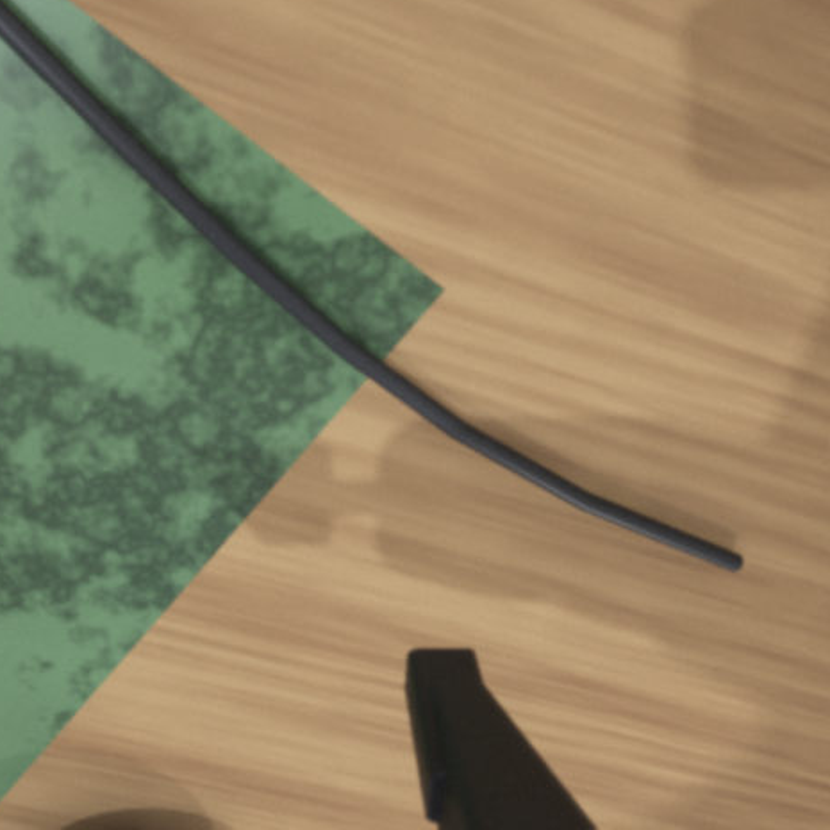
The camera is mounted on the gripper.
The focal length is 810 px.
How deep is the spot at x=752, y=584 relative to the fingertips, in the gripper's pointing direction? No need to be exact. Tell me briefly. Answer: Roughly 0.10 m ahead of the tips.
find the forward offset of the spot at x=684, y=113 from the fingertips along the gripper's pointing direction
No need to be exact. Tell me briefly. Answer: Still 0.10 m.
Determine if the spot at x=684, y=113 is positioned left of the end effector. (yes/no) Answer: no
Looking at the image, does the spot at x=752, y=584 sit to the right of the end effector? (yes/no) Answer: yes
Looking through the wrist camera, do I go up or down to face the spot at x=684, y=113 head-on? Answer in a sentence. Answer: Go up.
